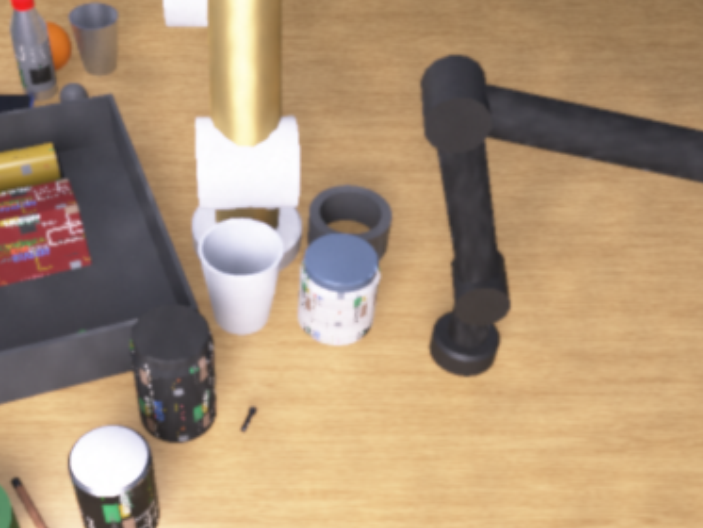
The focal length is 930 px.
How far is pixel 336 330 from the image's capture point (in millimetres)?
1037

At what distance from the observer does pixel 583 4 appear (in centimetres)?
163.2

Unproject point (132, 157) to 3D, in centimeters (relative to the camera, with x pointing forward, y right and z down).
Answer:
(114.6, -26.8, -12.9)

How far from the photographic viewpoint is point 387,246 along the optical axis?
3.851 ft

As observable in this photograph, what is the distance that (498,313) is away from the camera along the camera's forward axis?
976mm

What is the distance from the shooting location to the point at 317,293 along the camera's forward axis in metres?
1.006

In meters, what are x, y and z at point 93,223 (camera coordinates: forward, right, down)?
(1.162, -0.324, -0.050)

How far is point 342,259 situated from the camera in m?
1.017

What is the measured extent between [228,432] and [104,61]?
664 mm

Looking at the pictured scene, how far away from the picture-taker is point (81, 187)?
120.7 cm

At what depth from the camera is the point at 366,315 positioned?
104.1cm
